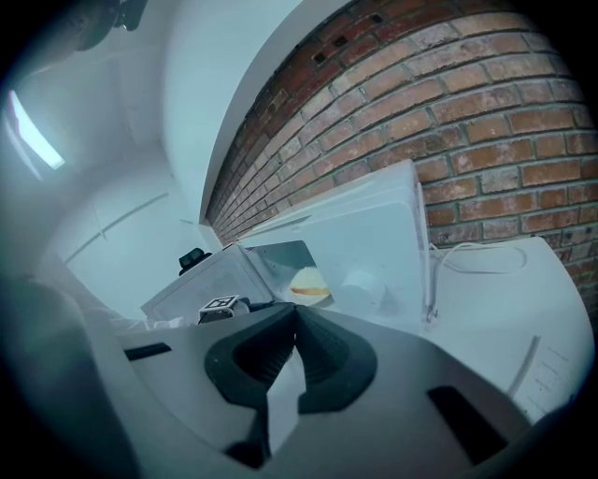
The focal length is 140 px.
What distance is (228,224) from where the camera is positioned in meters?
1.353

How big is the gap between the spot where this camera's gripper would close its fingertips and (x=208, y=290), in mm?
365

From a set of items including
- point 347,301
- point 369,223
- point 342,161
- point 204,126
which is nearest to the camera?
point 369,223

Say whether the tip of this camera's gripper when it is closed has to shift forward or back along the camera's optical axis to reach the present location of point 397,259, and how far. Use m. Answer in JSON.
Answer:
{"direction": "back", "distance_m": 0.023}

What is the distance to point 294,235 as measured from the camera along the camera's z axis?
0.201m

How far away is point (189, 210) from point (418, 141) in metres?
2.599

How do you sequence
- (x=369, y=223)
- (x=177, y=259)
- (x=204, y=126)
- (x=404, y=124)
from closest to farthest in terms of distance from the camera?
(x=369, y=223) → (x=404, y=124) → (x=204, y=126) → (x=177, y=259)

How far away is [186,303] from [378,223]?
0.464 m

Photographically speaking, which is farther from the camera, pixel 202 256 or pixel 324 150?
pixel 202 256

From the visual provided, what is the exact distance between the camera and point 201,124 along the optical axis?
499 millimetres

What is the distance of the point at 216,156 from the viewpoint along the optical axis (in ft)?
2.021

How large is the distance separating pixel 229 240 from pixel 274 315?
179.1 cm

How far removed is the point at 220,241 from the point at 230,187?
143.8 centimetres

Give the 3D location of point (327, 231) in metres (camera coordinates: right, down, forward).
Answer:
(0.023, -0.005, 0.116)

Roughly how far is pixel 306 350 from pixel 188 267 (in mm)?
1986

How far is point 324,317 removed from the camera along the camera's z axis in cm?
8.4

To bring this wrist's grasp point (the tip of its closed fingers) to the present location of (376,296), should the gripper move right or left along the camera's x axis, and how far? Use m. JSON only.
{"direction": "right", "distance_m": 0.065}

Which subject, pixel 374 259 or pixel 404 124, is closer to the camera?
pixel 374 259

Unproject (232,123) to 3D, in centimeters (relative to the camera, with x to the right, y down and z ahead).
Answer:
(-27.2, -45.8, 44.3)

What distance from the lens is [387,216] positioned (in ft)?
0.251

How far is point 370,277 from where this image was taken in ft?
0.336

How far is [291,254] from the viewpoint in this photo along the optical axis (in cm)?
55.1

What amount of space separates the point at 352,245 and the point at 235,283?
401 millimetres

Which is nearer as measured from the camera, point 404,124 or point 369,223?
point 369,223

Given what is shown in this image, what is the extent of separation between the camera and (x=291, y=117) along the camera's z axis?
0.386 meters

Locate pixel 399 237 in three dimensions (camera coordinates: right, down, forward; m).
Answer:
(0.061, 0.000, 0.077)

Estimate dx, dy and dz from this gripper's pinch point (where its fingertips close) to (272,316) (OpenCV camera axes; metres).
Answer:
(-0.011, -0.002, -0.023)
